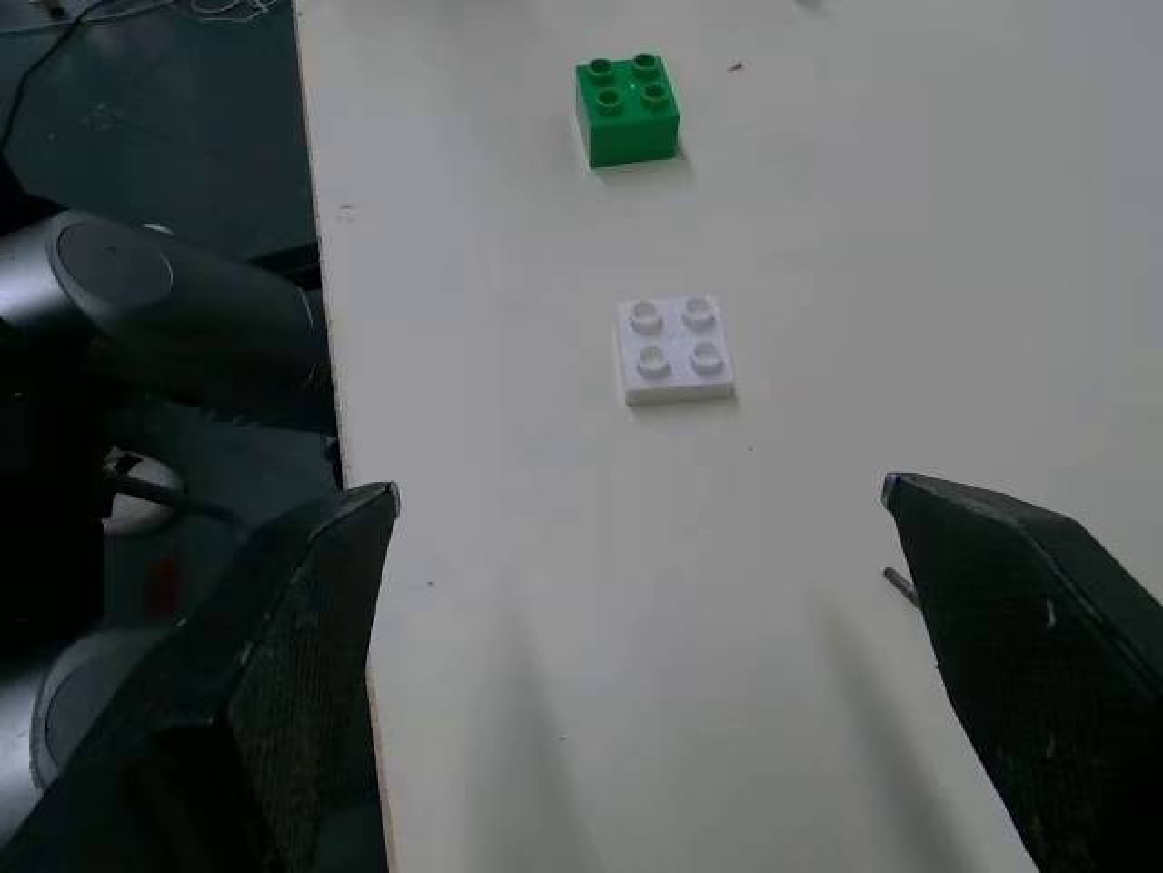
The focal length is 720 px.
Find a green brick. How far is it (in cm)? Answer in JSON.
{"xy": [627, 108], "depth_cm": 24.3}
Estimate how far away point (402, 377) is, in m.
0.22
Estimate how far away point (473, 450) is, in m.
0.21
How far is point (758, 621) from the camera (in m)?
0.18
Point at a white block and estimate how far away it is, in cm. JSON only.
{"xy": [673, 341], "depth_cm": 21.4}
